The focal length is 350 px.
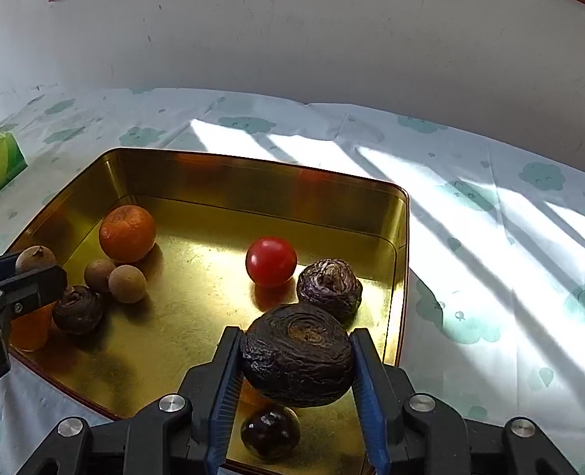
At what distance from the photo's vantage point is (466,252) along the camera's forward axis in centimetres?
23.7

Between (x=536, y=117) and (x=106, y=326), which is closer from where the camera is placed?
(x=106, y=326)

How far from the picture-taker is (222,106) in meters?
0.417

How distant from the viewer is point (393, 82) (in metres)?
0.482

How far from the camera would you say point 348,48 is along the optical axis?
47.3cm

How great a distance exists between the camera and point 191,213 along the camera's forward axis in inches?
10.50

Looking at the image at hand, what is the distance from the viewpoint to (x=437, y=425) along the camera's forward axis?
0.214ft

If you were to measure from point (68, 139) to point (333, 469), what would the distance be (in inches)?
18.78

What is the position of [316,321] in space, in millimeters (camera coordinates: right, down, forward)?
(8, 28, 113)

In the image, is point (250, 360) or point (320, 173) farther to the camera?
point (320, 173)

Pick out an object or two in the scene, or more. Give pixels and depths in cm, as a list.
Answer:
- wrinkled passion fruit [297, 354]: 10.1 cm
- gold tin [242, 182]: 24.8 cm

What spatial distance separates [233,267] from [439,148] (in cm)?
25.7

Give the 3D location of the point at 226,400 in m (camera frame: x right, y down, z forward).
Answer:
(-0.018, 0.043, 0.084)

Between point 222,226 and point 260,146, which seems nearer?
point 222,226

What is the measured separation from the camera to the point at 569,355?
0.167 metres

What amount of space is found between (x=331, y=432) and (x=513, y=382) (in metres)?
0.111

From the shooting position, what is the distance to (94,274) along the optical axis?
19.5 cm

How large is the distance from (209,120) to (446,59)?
0.346 m
